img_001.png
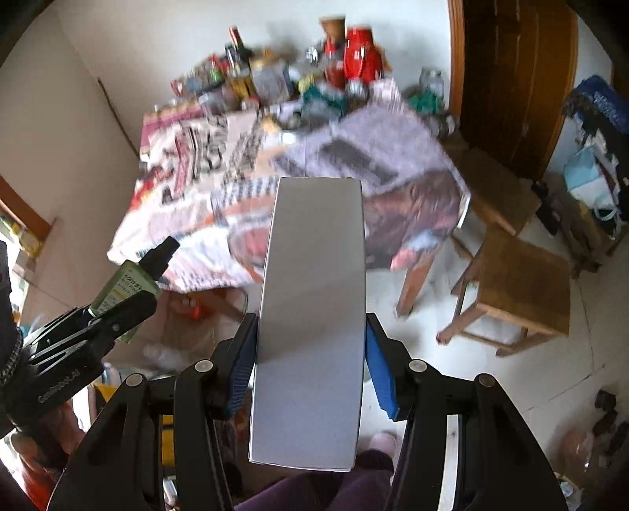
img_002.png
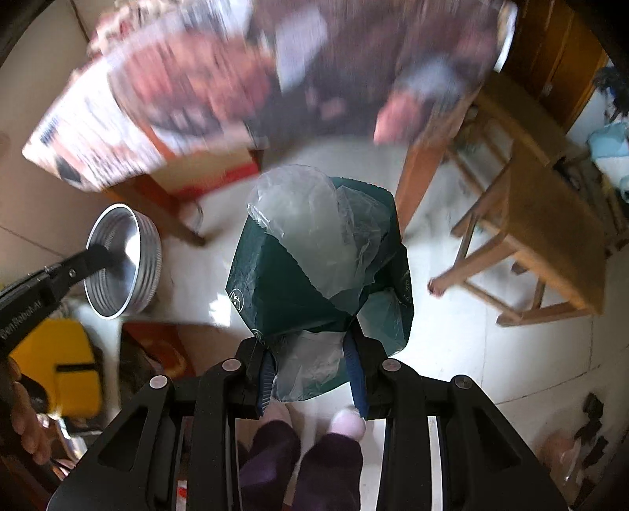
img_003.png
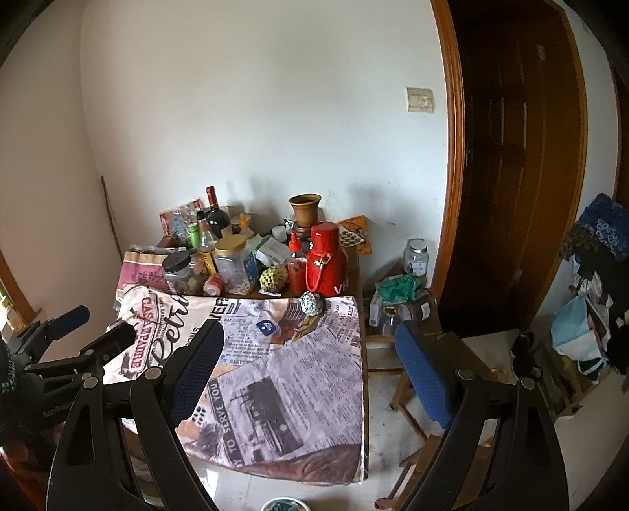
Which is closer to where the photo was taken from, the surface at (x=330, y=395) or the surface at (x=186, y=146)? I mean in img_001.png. surface at (x=330, y=395)
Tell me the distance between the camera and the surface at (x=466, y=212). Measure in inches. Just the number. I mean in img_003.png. 60.5
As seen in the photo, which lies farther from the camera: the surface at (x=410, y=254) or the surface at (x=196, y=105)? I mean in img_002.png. surface at (x=410, y=254)
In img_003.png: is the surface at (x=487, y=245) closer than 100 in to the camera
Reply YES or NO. YES
